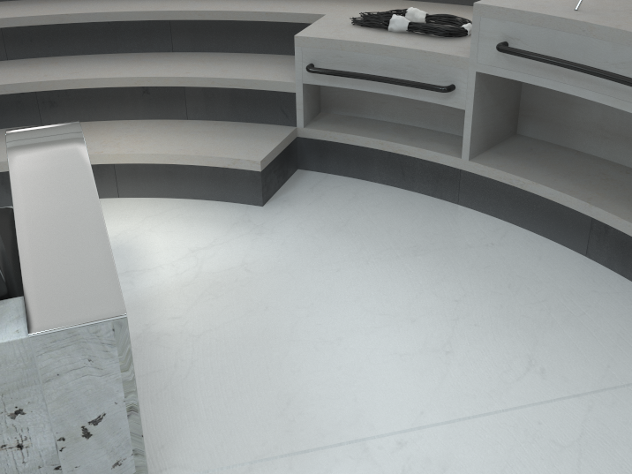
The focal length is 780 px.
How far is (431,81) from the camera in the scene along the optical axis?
8.59ft

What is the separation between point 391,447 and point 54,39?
2.34 m

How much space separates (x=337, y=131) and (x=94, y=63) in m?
1.05

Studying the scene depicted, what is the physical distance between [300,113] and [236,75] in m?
0.29

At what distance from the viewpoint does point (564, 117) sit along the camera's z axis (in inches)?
107

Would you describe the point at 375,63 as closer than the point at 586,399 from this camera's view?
No

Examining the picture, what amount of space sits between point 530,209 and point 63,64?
192 centimetres

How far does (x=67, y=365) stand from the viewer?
125cm

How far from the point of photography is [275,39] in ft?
10.5

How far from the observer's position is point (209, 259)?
243cm

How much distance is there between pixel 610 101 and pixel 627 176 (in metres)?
0.41

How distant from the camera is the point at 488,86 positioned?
259 centimetres

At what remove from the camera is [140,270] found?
238cm

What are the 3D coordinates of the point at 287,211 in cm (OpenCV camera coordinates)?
(-10, -9, 272)

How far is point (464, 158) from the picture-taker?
2.65 m

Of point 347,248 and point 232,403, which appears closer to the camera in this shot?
point 232,403

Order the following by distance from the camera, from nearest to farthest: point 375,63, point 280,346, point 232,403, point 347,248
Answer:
point 232,403
point 280,346
point 347,248
point 375,63

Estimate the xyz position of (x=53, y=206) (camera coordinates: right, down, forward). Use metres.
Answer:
(-0.47, -0.06, 1.40)

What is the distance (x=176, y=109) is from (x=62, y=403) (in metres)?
1.90

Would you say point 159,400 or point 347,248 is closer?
point 159,400

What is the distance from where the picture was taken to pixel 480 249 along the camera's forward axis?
2466 mm

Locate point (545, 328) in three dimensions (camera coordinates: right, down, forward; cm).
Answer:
(61, 24, 209)

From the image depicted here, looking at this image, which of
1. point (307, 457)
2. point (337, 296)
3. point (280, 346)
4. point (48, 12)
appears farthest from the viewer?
point (48, 12)
